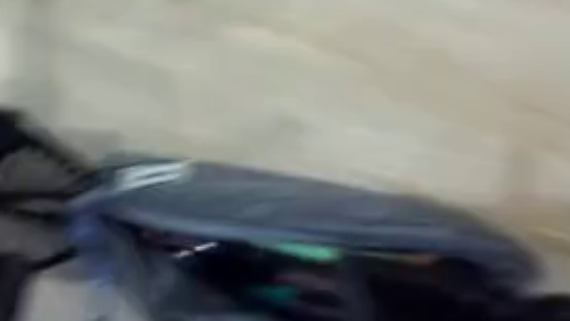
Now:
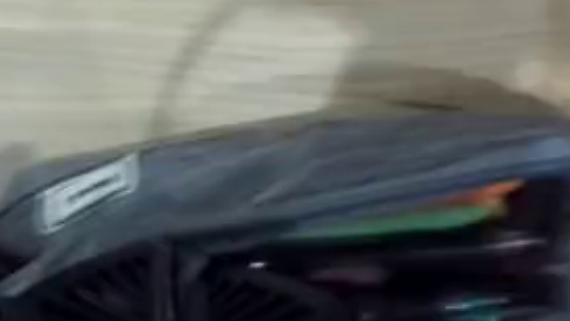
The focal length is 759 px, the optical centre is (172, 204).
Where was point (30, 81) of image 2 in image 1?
[141, 99]
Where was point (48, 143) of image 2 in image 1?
[136, 139]
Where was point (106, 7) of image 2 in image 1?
[211, 66]
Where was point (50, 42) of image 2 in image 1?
[164, 77]
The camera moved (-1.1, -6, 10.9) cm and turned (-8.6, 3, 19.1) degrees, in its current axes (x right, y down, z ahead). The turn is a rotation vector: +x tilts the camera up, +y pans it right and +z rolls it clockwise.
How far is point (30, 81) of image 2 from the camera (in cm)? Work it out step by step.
Match in image 1: (141, 99)
Lens distortion: small
With the camera's turn undone = (141, 99) rotated by (8.6, -3, -19.1) degrees = (47, 4)
Shift in y = 4 - 81 = -77 px
Pixels from centre = 4 - 204 = -200 px
Depth = (focal length · move down - pixels from centre · move ahead) / shift = (759 · (-6) - (-200) · 10.9) / (-77) = (-4554 - (-2180)) / (-77) = -2374 / (-77) = 30.8 cm
